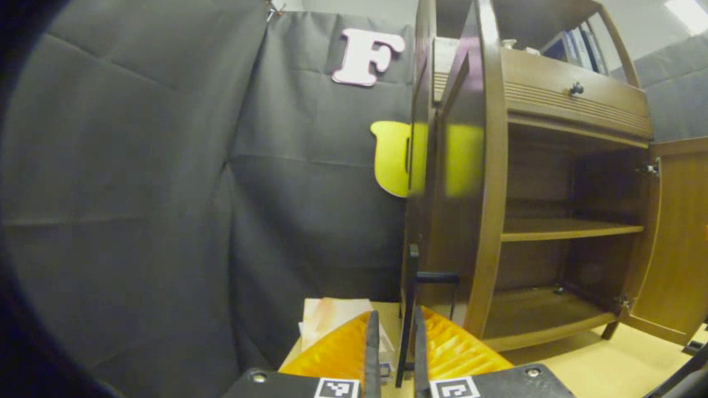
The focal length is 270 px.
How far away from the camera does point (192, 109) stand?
653mm

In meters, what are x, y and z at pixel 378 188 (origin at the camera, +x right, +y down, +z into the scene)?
(0.091, -0.044, 0.986)

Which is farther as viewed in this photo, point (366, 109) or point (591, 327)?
point (366, 109)

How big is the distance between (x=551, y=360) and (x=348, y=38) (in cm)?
151.2

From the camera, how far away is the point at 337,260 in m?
0.968

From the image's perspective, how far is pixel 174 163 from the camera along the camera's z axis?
61.2cm

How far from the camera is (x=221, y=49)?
0.715 m

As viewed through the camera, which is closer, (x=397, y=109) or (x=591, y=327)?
(x=591, y=327)

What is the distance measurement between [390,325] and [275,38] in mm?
1301

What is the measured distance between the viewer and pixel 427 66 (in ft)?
1.404

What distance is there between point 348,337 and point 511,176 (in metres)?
0.812

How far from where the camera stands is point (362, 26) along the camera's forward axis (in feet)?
3.209

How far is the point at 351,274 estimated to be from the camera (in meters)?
0.975

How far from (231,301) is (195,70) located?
911mm

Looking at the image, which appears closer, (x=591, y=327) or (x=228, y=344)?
(x=591, y=327)

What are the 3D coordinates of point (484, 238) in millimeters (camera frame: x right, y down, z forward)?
(73, 27, 137)

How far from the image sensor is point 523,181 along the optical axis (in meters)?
0.730

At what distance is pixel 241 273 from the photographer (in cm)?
89.1

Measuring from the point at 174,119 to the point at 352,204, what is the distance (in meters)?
0.684

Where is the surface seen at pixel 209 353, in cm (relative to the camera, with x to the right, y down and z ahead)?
(-49.2, 57.0, 63.4)

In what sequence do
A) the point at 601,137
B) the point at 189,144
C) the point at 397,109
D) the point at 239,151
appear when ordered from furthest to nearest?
the point at 397,109 → the point at 239,151 → the point at 189,144 → the point at 601,137

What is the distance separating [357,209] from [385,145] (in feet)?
0.964

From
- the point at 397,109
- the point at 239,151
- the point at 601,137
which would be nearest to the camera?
the point at 601,137
